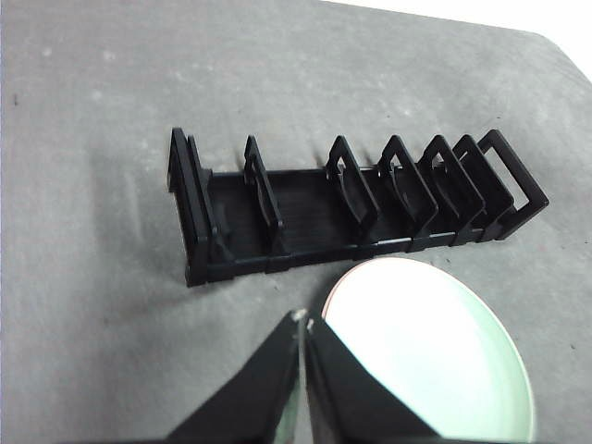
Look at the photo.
The depth of the surface at 222,67 minus the depth of the rack located at 343,199 comes out to 4.0 inches.
The depth of the surface at 536,318 is 19.0 inches.
In the comparison between the surface at 200,226 and the green plate located at 435,351, the closer to the camera is the surface at 200,226.
From where the picture was taken, the surface at 48,158 is about 16.0 inches away.
Looking through the camera, the surface at 404,289 is about 17.2 inches away.
The surface at 371,244 has a depth from the camera of 17.3 inches.
From where the picture was taken, the surface at 120,326 is about 13.3 inches away.
The vector from the rack located at 343,199 to the green plate located at 435,351 has a length of 7.2 inches.
